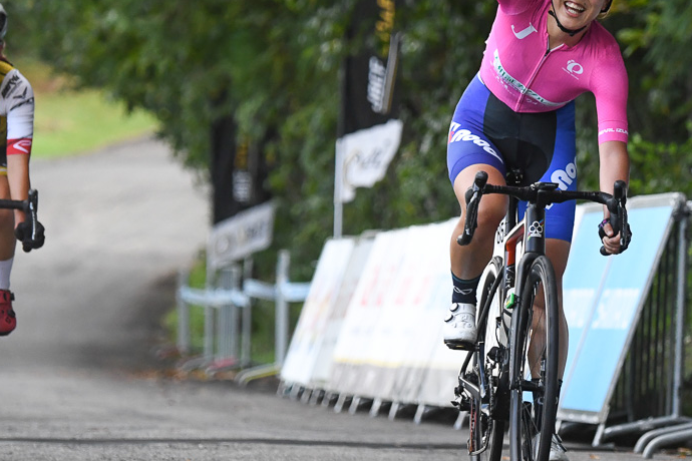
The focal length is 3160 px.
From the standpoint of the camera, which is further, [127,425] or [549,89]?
[127,425]

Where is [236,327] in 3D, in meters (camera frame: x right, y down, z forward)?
(-1.67, 1.47, 48.01)

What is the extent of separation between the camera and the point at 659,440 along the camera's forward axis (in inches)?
704

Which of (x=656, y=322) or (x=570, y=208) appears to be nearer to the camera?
(x=570, y=208)

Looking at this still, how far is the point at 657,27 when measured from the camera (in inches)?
1044

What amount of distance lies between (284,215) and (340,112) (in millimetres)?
19897

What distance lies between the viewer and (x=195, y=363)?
49.3 meters

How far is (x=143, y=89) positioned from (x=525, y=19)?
4487 cm

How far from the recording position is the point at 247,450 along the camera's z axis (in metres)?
16.6

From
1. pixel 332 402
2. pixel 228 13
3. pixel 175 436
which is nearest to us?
pixel 175 436

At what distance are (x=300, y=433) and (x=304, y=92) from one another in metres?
28.6

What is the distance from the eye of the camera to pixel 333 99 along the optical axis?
44580 mm

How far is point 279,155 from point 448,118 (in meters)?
19.0

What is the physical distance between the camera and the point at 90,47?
55.2m

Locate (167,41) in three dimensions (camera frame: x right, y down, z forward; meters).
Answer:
(-2.64, -2.81, 46.91)

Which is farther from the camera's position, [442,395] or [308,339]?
[308,339]

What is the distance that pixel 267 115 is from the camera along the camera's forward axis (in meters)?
49.3

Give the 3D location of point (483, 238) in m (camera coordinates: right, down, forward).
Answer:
(0.56, 0.03, 12.85)

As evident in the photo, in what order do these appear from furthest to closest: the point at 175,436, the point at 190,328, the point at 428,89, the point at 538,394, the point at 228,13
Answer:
the point at 190,328 → the point at 228,13 → the point at 428,89 → the point at 175,436 → the point at 538,394

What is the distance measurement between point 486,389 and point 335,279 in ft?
66.4

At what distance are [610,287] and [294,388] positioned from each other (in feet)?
47.7

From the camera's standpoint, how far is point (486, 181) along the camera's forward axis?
468 inches

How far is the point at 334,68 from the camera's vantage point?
42.5 m
